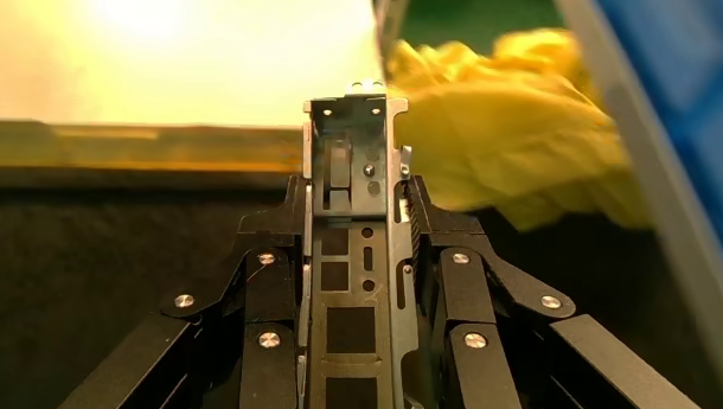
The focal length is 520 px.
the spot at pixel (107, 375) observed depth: 78 mm.
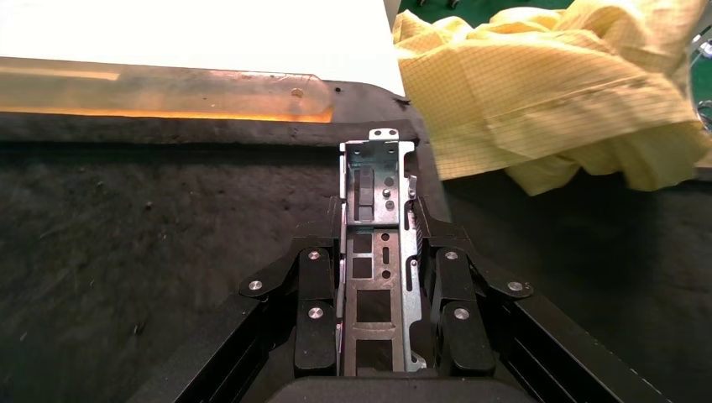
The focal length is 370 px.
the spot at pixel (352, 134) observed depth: 258 mm.
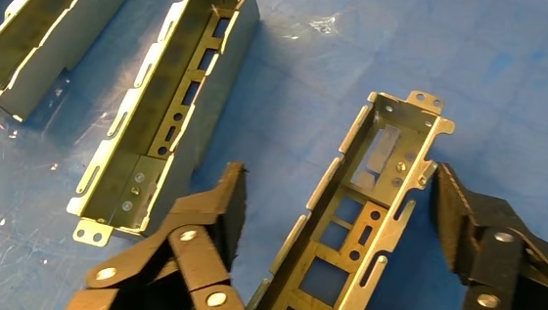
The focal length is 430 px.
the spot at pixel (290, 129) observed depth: 212 mm.
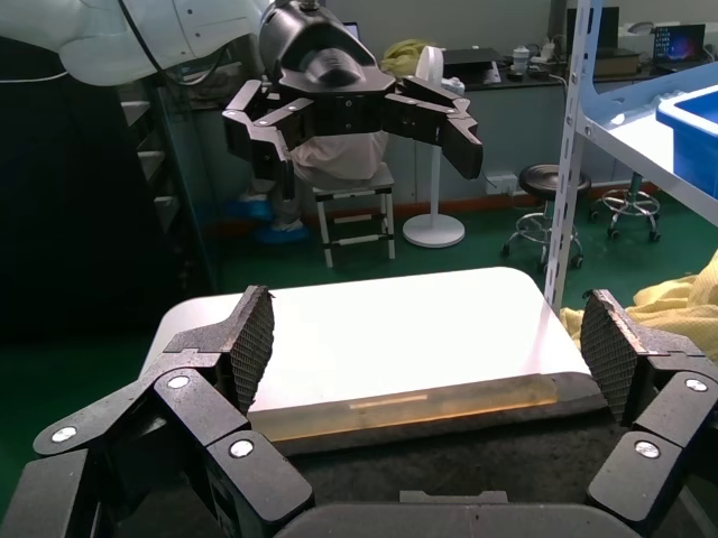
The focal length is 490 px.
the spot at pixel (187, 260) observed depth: 2090 mm.
